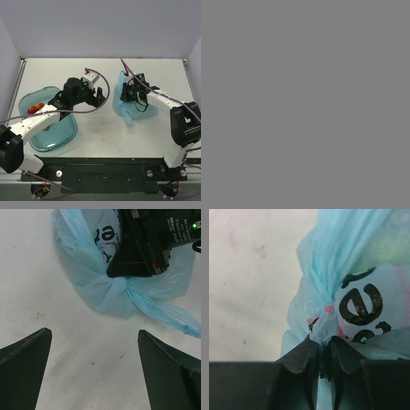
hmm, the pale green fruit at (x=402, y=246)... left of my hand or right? right
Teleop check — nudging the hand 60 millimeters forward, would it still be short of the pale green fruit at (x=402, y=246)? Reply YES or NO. YES
